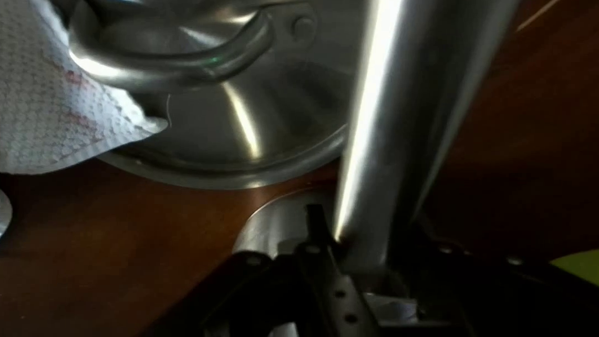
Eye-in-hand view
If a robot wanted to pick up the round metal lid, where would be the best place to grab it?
By its curved metal handle
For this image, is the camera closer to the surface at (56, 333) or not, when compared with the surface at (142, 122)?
no
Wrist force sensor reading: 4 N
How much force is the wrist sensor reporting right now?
4 N
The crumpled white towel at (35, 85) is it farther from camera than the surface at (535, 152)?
no
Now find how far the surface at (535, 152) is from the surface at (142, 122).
0.186 meters
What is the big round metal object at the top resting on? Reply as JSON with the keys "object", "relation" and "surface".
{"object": "round metal object", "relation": "on", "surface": "brown surface"}
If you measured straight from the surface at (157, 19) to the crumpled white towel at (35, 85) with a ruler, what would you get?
0.064 meters
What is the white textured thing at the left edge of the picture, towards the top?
A cloth or paper towel
